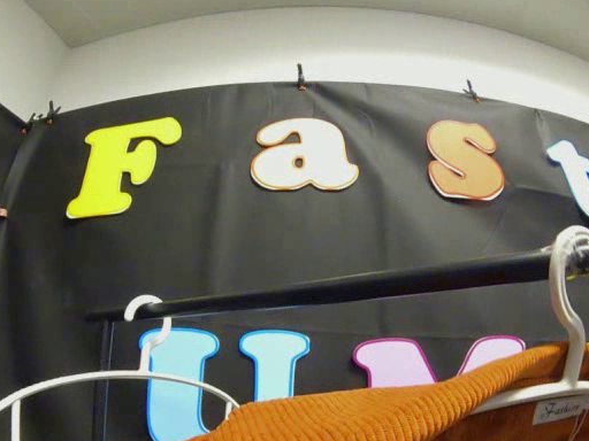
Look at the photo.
Between the black rail at pixel (451, 275) and the sweater at pixel (383, 428), the one more in the foreground is the sweater.
When the spot at (8, 361) and the spot at (189, 120) are compared by distance to the camera, the closer is the spot at (8, 361).
From the viewpoint of this photo, the spot at (262, 263) is 71.8 centimetres away.
Relative to the camera, the spot at (124, 35) is deeper than the spot at (217, 157) by 102.9 centimetres.
The depth of the spot at (68, 136) is 95.3 centimetres.
